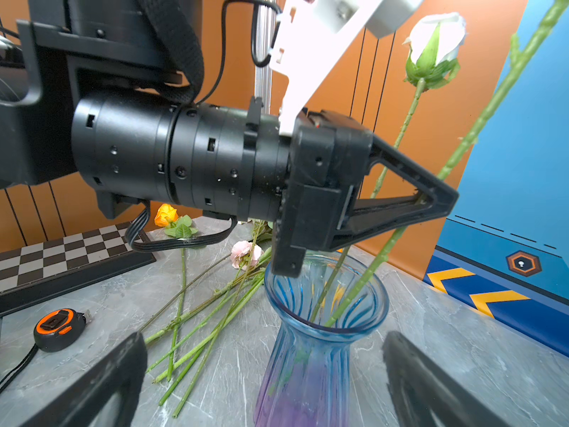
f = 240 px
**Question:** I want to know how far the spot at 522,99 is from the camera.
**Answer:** ~44.2 cm.

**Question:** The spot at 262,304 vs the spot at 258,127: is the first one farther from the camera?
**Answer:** Yes.

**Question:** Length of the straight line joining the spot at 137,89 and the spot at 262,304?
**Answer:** ~42.4 cm.

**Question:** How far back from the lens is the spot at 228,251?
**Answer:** ~61.1 cm.

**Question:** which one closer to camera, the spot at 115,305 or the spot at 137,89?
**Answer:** The spot at 137,89.

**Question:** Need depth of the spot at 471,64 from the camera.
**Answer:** ~47.3 cm.

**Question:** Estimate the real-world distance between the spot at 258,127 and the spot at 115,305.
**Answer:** ~47.9 cm.

